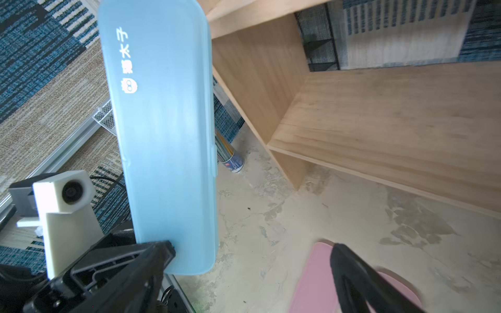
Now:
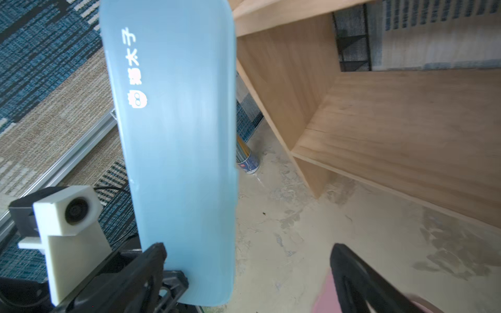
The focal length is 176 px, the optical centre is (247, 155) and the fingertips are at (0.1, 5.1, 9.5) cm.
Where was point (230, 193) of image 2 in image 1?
[209, 169]
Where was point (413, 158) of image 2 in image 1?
[367, 143]
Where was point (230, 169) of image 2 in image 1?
[209, 150]
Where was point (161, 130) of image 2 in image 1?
[149, 114]
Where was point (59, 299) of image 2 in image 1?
[55, 272]
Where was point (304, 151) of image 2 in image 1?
[279, 144]
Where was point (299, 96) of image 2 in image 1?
[271, 94]
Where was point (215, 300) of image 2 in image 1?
[199, 268]
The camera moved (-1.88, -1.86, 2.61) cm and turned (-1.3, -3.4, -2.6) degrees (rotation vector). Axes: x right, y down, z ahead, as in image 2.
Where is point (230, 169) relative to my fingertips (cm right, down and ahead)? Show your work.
In image 1: (209, 150)
Lens distortion: small
Without the rotation = (209, 150) rotated by (1.3, 3.4, 2.6) degrees = (220, 145)
Shift in y = 145 - 169 = -24 px
Pixels from centre = 145 - 155 = -10 px
Depth = (focal length * move down - pixels from centre * move ahead) / shift = (176 * (-1.86) - (-10) * 2.61) / (-24) = (-327.36 - (-26.1)) / (-24) = -301.26 / (-24) = 12.6 cm
Right of the camera = (x - centre x) * depth / focal length = (230 - 247) * 12.6 / 176 = -1.2 cm
Down from the camera = (y - centre y) * depth / focal length = (169 - 155) * 12.6 / 176 = 1.0 cm
Offset = (right, down, depth) - fingertips = (-1.2, 1.0, 12.6) - (0.1, 5.1, 9.5) = (-1.3, -4.1, 3.1) cm
Between the fingers? no
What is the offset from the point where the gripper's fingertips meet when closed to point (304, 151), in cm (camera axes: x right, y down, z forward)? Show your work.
In image 1: (279, 144)
Lens distortion: small, but non-square pixels can throw off triangulation
Depth: about 31.2 cm
Right of the camera = (x - centre x) * depth / focal length = (304 - 247) * 31.2 / 176 = 10.1 cm
Down from the camera = (y - centre y) * depth / focal length = (151 - 155) * 31.2 / 176 = -0.7 cm
Offset = (right, down, depth) - fingertips = (10.1, -0.7, 31.2) - (0.1, 5.1, 9.5) = (10.0, -5.8, 21.7) cm
Between the fingers? no
